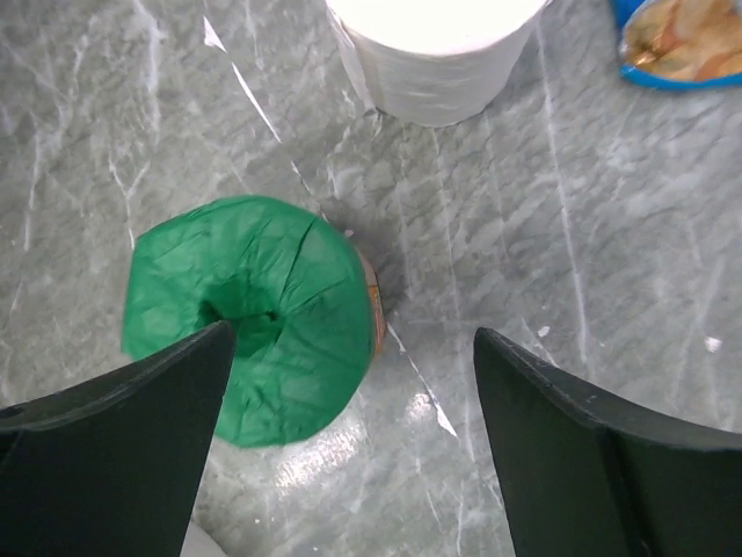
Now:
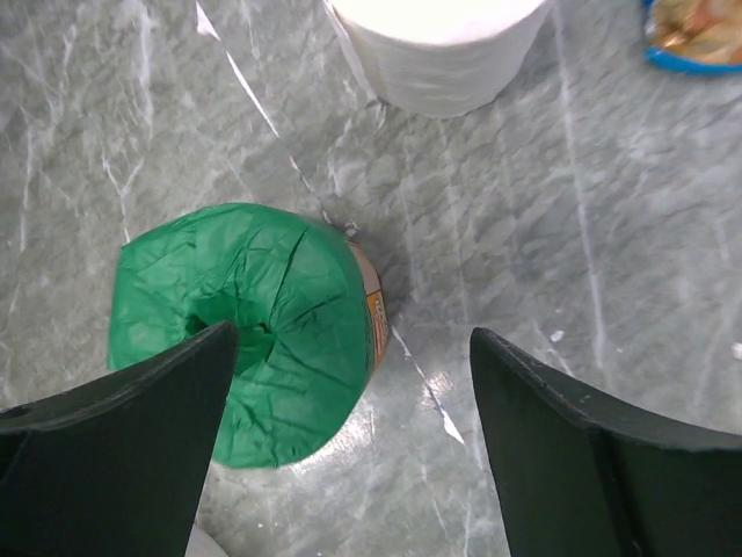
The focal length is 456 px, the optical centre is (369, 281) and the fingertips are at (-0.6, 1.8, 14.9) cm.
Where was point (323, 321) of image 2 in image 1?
[330, 304]
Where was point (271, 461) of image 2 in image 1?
[279, 439]
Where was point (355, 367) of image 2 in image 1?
[359, 349]
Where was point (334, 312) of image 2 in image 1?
[340, 296]
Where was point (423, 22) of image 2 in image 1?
[423, 35]
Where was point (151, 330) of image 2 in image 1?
[164, 315]
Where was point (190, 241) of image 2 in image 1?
[205, 230]
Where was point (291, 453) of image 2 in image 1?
[298, 431]
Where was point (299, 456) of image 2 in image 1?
[305, 435]
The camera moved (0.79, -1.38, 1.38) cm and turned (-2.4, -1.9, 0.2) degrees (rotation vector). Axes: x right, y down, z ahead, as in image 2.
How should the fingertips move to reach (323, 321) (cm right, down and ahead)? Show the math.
Match in image 1: (330, 304)
Lens distortion: small
With the camera's turn undone = (330, 304) rotated by (2.4, 1.9, -0.2) degrees = (345, 285)
Shift in y = 285 - 321 = -36 px
Pixels from centre = 285 - 281 = 4 px
Depth = (focal length × move down - pixels from centre × move ahead) / shift = (456 × (-1.38) - 4 × 1.38) / (-36) = (-629.28 - 5.52) / (-36) = -634.8 / (-36) = 17.6 cm
Right of the camera = (x - centre x) × depth / focal length = (323 - 369) × 17.6 / 456 = -1.8 cm
Down from the camera = (y - centre y) × depth / focal length = (321 - 281) × 17.6 / 456 = 1.5 cm
From the fingertips = (right, down, depth) - fingertips = (-1.8, 1.5, 17.6) - (-0.6, 1.8, 14.9) = (-1.2, -0.3, 2.7) cm
Between the fingers? no
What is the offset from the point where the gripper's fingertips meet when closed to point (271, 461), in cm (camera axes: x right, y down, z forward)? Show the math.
Match in image 1: (279, 439)
Lens distortion: small
With the camera's turn undone = (279, 439) rotated by (2.4, 1.9, -0.2) degrees = (296, 417)
Shift in y = 417 - 461 = -44 px
Pixels from centre = 417 - 281 = 136 px
Depth = (focal length × move down - pixels from centre × move ahead) / shift = (456 × (-1.38) - 136 × 1.38) / (-44) = (-629.28 - 187.68) / (-44) = -816.96 / (-44) = 18.6 cm
Right of the camera = (x - centre x) × depth / focal length = (271 - 369) × 18.6 / 456 = -4.0 cm
Down from the camera = (y - centre y) × depth / focal length = (461 - 281) × 18.6 / 456 = 7.3 cm
From the fingertips = (right, down, depth) - fingertips = (-4.0, 7.3, 18.6) - (-0.6, 1.8, 14.9) = (-3.4, 5.5, 3.7) cm
Between the fingers? no
